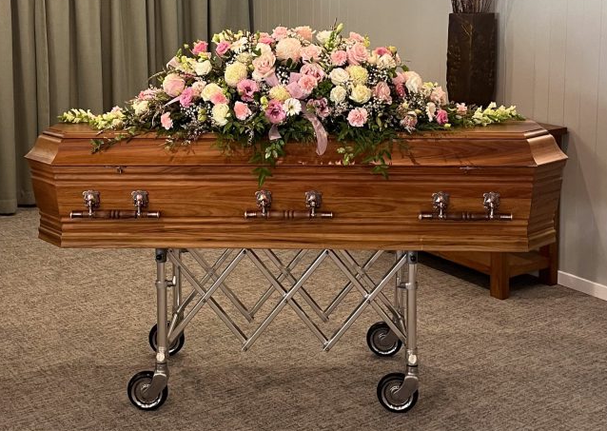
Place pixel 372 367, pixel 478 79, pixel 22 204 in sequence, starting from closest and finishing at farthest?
pixel 372 367, pixel 478 79, pixel 22 204

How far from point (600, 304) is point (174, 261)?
1977 mm

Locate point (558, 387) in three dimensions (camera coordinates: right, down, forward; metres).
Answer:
(0.83, 0.56, 3.13)

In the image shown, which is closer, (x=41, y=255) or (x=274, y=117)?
(x=274, y=117)

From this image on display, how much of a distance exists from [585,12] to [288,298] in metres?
1.98

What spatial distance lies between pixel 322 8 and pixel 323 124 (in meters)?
3.27

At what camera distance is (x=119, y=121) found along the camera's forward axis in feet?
9.11

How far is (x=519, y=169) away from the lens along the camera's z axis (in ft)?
8.69

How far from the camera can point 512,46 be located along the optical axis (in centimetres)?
440

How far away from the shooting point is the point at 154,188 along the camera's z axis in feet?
8.80

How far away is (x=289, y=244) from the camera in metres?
2.69

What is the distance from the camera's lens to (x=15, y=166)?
19.4 ft

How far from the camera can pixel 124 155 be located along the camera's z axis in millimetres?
2657

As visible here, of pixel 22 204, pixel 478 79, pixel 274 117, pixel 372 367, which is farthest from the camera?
pixel 22 204

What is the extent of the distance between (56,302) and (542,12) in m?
2.46

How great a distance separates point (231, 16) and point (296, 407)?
13.8 feet

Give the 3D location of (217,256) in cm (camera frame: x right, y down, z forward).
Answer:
(-45, 21, 495)

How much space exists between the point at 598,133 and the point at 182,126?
2.03 metres

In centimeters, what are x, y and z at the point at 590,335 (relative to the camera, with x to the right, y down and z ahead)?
(108, 45, 363)

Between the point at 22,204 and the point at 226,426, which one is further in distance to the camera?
the point at 22,204

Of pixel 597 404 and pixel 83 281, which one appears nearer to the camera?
pixel 597 404

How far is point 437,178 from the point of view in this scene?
266 centimetres

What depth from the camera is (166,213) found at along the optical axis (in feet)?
8.87
